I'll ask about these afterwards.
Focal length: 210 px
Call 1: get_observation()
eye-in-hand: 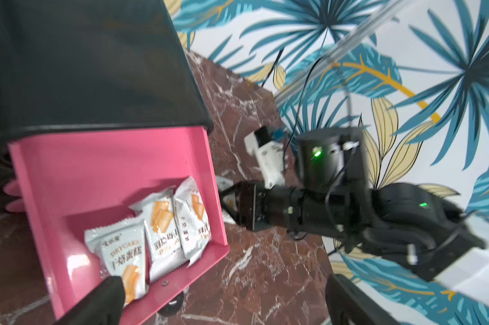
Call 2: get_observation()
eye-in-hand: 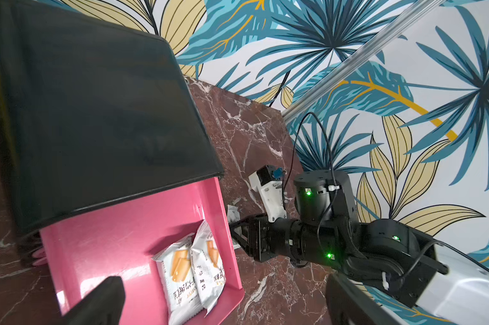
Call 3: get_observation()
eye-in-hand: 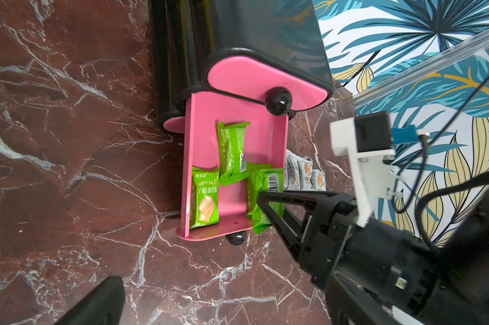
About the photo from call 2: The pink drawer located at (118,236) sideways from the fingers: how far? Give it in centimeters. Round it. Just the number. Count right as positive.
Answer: -10
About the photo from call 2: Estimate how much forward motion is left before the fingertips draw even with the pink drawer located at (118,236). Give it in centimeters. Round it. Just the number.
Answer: 9
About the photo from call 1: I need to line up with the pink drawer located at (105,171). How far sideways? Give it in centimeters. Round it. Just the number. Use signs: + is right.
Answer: -11
